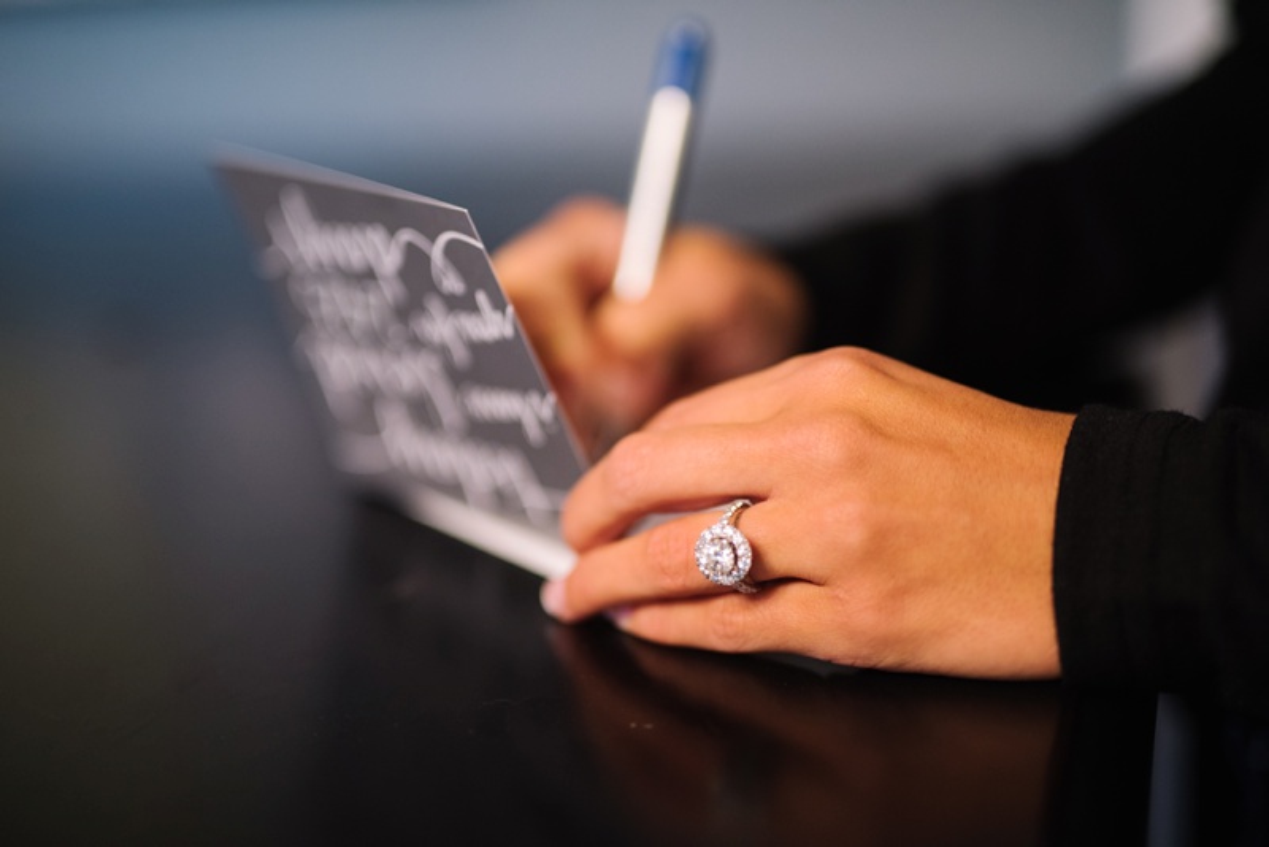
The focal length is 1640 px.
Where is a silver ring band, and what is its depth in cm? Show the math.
Location: (727, 551)
Edges: (727, 506), (728, 587)
Size in pixels = √((728 - 727)² + (587 - 506)²) = 81 px
True size ≈ 1.8 cm
Depth = focal length · true size / size in pixels = 1640 · 1.8 / 81 = 36.4 cm
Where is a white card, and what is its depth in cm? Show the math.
Location: (413, 356)
Edges: (273, 159), (562, 571)
Size in pixels = √((562 - 273)² + (571 - 159)²) = 503 px
True size ≈ 13.6 cm
Depth = focal length · true size / size in pixels = 1640 · 13.6 / 503 = 44.3 cm
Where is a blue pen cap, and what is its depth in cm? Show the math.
Location: (682, 56)
Edges: (676, 86), (692, 18)
Size in pixels = √((692 - 676)² + (86 - 18)²) = 70 px
True size ≈ 2.5 cm
Depth = focal length · true size / size in pixels = 1640 · 2.5 / 70 = 58.6 cm
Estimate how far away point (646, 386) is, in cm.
54.2
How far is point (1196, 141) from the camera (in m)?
0.621
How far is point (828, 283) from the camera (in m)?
0.624
